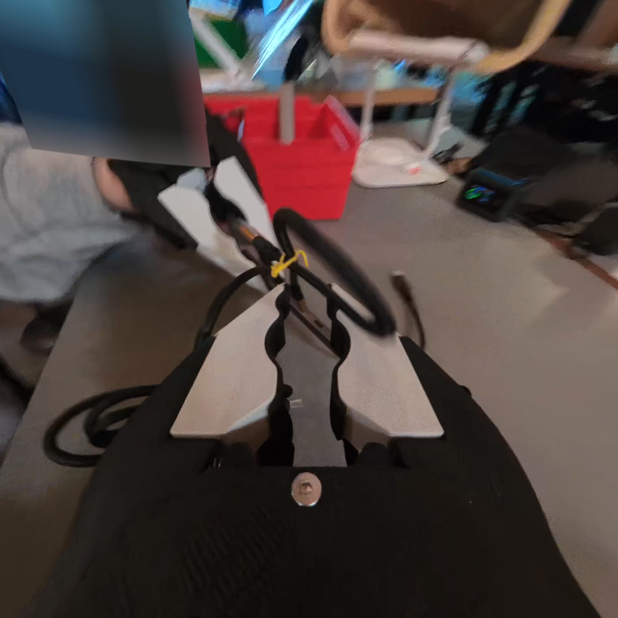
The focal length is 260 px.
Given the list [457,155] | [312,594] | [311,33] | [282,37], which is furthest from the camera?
[311,33]

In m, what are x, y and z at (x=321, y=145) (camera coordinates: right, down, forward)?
(0.014, -0.184, 0.290)

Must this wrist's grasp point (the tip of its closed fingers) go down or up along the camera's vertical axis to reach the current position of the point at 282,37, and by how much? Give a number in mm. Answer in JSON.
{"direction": "up", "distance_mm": 606}

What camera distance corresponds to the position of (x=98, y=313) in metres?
0.257

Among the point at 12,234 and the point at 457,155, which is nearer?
the point at 12,234

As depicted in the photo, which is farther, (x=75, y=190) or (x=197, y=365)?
(x=75, y=190)

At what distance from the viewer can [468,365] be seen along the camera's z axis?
8.98 inches

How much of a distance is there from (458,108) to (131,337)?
164.00 inches

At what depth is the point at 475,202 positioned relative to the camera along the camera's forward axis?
15.18 inches

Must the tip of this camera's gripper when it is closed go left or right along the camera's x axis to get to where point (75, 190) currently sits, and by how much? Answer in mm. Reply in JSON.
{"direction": "left", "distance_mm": 211}

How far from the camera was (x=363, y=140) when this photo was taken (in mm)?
549

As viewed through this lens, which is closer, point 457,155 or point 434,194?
point 434,194

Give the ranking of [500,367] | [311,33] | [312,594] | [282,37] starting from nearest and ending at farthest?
[312,594]
[500,367]
[282,37]
[311,33]

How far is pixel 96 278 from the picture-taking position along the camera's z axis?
28.9 cm

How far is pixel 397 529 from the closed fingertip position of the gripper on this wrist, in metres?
0.121

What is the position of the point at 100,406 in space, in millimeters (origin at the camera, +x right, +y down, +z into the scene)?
(-154, 72, 192)

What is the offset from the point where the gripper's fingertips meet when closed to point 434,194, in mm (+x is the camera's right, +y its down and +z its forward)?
(212, -179, 284)

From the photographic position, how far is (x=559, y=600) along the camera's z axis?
4.0 centimetres

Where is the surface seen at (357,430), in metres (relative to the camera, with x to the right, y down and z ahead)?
(0.013, 0.032, 0.069)

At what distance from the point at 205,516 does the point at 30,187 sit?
323mm

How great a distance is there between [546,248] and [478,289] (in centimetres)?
14.7

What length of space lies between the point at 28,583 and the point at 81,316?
196mm

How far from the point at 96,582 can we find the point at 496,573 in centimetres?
6.1

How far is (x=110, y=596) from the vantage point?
0.126 feet

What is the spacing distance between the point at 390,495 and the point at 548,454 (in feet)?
0.704

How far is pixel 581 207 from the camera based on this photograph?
0.392 metres

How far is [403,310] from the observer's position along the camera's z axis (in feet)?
0.879
